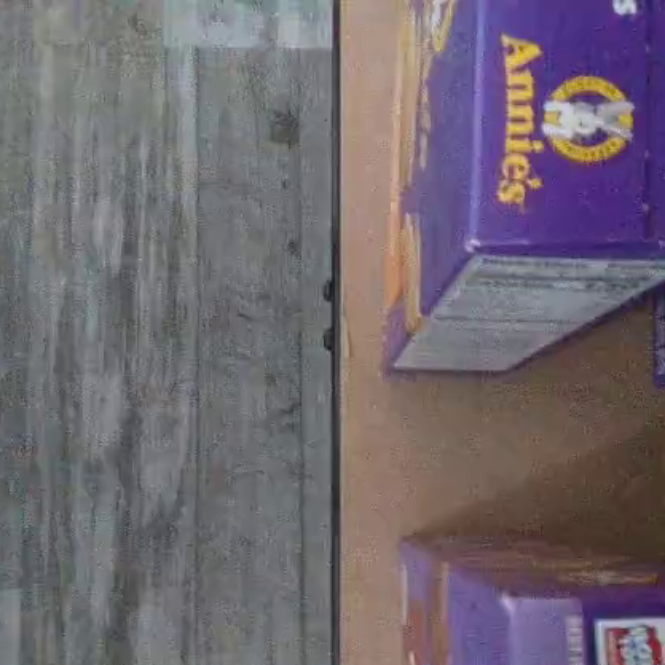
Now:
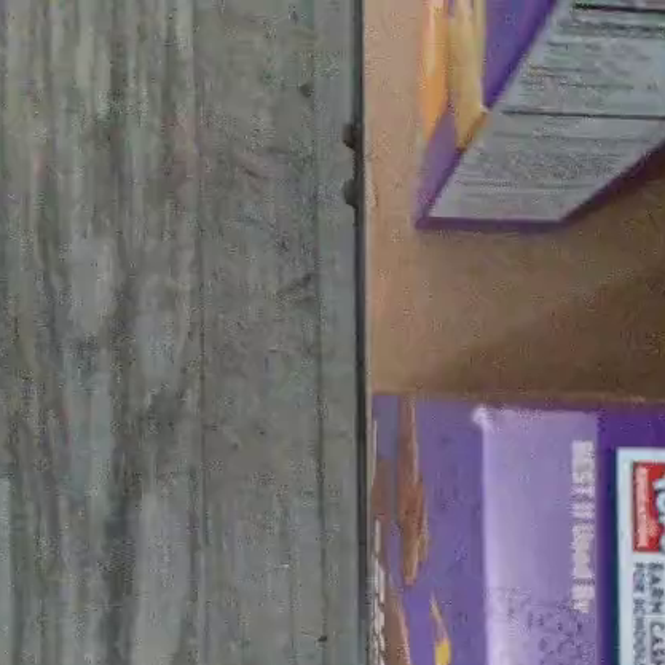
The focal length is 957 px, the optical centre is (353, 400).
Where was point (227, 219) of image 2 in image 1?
[221, 357]
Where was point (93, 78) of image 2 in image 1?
[107, 237]
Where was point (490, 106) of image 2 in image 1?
[427, 314]
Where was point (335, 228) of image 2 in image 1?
[317, 363]
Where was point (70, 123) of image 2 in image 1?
[87, 276]
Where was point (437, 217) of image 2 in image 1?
[400, 368]
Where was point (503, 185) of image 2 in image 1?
[449, 353]
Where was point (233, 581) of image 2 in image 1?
out of view
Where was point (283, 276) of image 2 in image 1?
[271, 405]
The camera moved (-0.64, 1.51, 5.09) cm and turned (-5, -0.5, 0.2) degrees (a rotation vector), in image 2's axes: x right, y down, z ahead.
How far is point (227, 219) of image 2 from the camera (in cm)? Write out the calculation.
Same point in image 1: (221, 357)
Lens distortion: small
With the camera's turn undone = (221, 357) rotated by (5, 0.5, -0.2) degrees = (228, 273)
Parallax in y = 273 - 219 = 54 px
Pixels from centre = 273 - 400 = -127 px
Depth = (focal length * move down - pixels from centre * move ahead) / parallax = (957 * 1.51 - (-127) * 5.09) / 54 = (1445.07 - (-646.43)) / 54 = 2091.5 / 54 = 38.7 cm
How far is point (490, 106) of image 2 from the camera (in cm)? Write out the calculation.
Same point in image 1: (427, 314)
Lens distortion: small
With the camera's turn undone = (427, 314) rotated by (5, 0.5, -0.2) degrees = (436, 229)
Parallax in y = 229 - 106 = 123 px
Pixels from centre = 229 - 400 = -171 px
Depth = (focal length * move down - pixels from centre * move ahead) / parallax = (957 * 1.51 - (-171) * 5.09) / 123 = (1445.07 - (-870.39)) / 123 = 2315.46 / 123 = 18.8 cm
